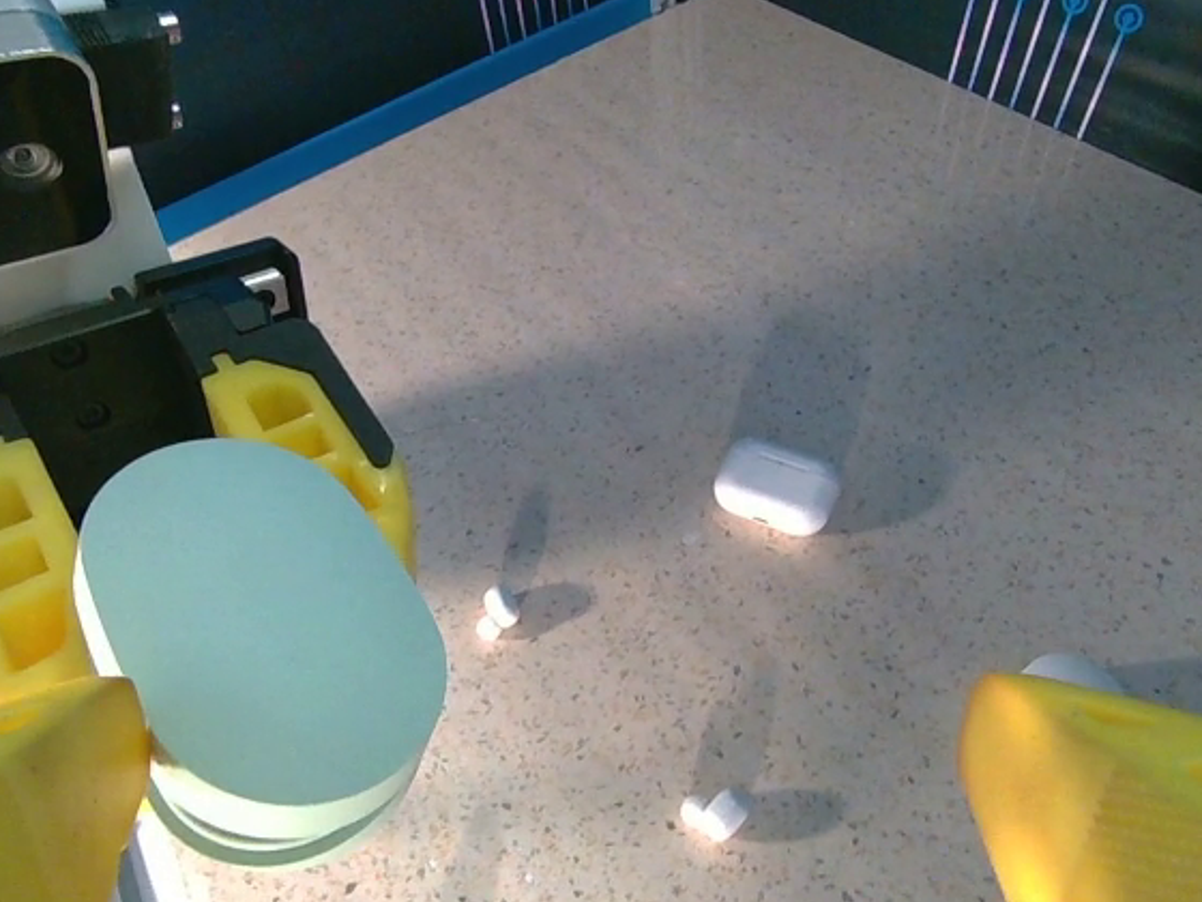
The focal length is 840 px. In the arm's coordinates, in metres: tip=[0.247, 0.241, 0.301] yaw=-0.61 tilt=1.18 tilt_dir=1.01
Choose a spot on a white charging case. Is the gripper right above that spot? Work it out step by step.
White charging case: pixel (778, 486)
Where the gripper would land: below the image
Gap right in the image ≈ 0.084 m
Gap up in the image ≈ 0.213 m
Image right, in the arm's axes = (cos(yaw), sin(yaw)) = (cos(-0.61), sin(-0.61)) = (0.820, -0.573)
Image up, in the arm's axes = (-sin(yaw), cos(yaw)) = (0.573, 0.820)
Move = gap right × image right + gap up × image up = 0.084 × (0.820, -0.573) + 0.213 × (0.573, 0.820) = (0.191, 0.127) m
Target = tip + move = (0.247, 0.241) + (0.191, 0.127) = (0.438, 0.368) m
Length of the move = √(0.191² + 0.127²) = 0.229 m
Lined up (within 0.02 m)? 0.229 ≥ 0.02, so no
